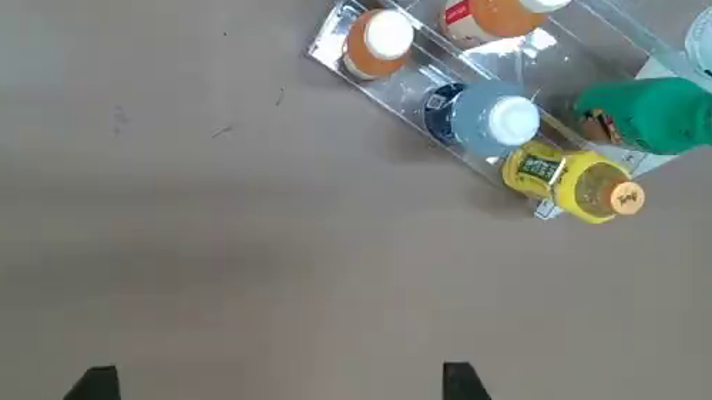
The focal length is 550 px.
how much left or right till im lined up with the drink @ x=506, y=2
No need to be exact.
Roughly 14 centimeters right.
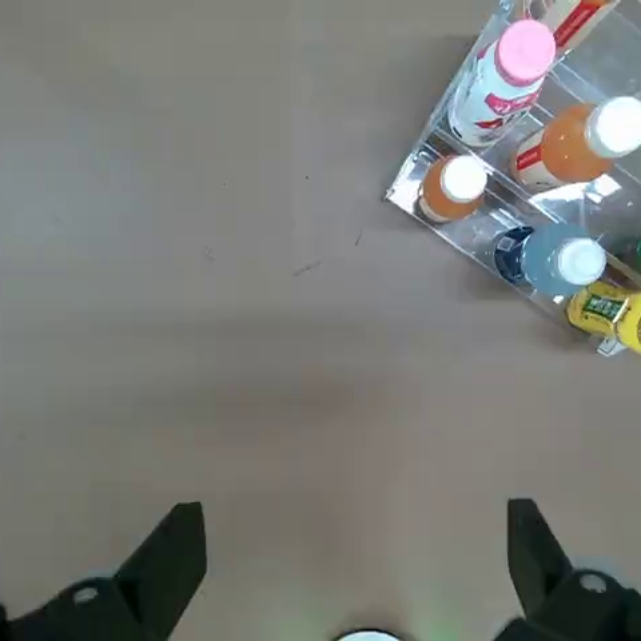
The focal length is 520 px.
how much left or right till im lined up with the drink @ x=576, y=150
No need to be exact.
Roughly 15 centimeters right.
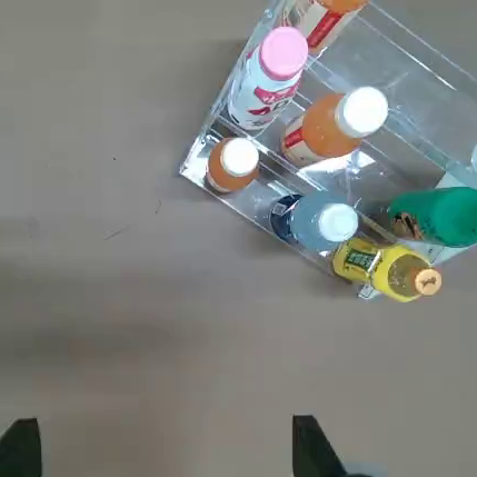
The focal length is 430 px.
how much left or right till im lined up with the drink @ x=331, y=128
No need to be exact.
Roughly 13 centimeters right.
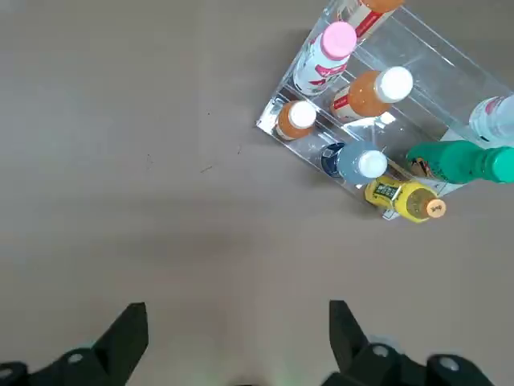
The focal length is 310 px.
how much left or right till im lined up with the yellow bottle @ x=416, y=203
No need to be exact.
Roughly 25 centimeters right.
